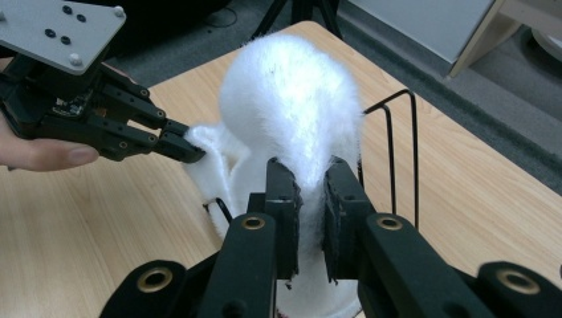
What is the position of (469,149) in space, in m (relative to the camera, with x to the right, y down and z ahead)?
(0.262, -0.013, 0.396)

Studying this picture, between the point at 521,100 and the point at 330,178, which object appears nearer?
the point at 330,178

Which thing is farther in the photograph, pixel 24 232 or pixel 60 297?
pixel 24 232

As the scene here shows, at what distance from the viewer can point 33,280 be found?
11.60 inches

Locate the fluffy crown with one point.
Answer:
(292, 100)

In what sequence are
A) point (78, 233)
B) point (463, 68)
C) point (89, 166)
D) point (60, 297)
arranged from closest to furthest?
1. point (60, 297)
2. point (78, 233)
3. point (89, 166)
4. point (463, 68)

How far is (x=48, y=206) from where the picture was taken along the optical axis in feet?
1.115

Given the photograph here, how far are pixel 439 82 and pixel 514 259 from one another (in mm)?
1181

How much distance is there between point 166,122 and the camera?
0.248 meters

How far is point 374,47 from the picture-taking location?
1.483m

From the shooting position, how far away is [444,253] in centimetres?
31.7

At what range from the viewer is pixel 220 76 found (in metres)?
0.468

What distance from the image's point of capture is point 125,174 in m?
0.365

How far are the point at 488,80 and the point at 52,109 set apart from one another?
1.617 metres

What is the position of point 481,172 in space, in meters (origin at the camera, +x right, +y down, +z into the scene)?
(0.264, 0.019, 0.375)

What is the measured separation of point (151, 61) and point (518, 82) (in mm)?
1748

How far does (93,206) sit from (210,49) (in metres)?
1.328

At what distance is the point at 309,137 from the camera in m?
0.104
